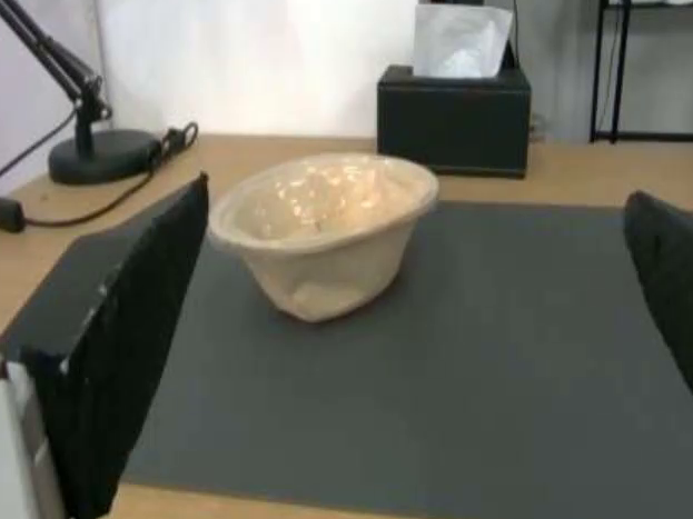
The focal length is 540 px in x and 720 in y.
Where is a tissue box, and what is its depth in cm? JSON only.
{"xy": [461, 127], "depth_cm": 71.6}
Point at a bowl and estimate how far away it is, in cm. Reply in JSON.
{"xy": [368, 196], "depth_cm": 53.4}
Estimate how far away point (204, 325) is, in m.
0.45
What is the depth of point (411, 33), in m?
0.85
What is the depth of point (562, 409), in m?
0.37
